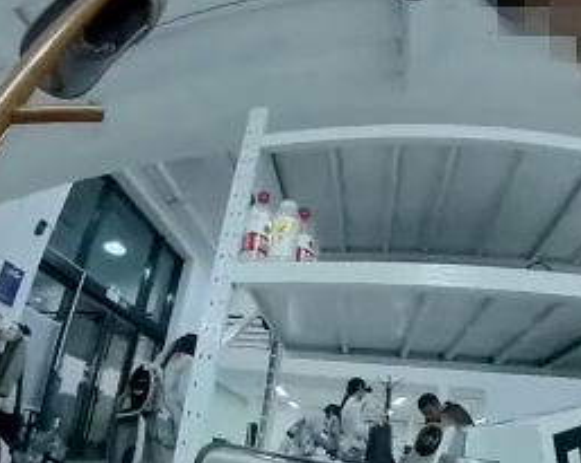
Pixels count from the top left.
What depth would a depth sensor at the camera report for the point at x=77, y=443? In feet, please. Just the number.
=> 11
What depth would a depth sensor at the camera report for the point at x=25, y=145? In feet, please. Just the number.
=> 8
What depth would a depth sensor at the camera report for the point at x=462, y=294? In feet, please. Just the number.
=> 2
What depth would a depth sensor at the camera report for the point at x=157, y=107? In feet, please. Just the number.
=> 7
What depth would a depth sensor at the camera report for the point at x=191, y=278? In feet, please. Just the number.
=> 22
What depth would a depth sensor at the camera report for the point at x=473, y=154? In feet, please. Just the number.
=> 3
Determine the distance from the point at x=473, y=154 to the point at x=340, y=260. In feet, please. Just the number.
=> 2
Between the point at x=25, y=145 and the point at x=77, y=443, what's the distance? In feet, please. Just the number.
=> 12
